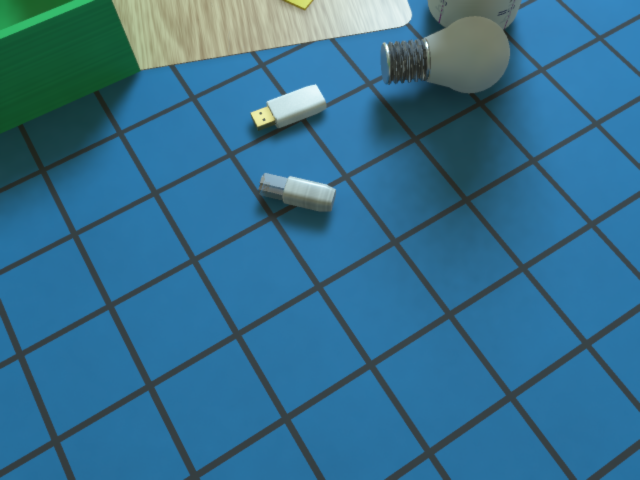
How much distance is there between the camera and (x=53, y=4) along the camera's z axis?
417 mm

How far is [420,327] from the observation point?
31.9 centimetres

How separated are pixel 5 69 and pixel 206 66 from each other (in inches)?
4.70

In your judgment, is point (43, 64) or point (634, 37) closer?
point (43, 64)

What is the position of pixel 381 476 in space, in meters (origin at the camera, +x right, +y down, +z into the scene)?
(0.030, 0.114, 0.288)

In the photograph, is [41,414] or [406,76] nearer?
[41,414]

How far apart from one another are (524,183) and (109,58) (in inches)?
10.45

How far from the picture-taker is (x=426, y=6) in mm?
418

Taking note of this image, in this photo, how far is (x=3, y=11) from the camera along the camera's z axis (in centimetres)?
41.5

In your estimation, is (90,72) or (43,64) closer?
(43,64)

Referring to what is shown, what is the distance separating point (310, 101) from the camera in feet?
1.222

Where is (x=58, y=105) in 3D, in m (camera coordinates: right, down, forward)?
(-0.166, -0.086, 0.381)

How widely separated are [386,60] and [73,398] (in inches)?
10.06

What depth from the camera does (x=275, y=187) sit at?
345 millimetres

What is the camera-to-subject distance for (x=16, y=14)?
414 millimetres

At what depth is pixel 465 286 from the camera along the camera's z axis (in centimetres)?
32.9

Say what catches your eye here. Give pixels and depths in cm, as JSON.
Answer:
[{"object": "plug", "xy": [290, 108], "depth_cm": 37.0}]

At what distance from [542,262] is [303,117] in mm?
166
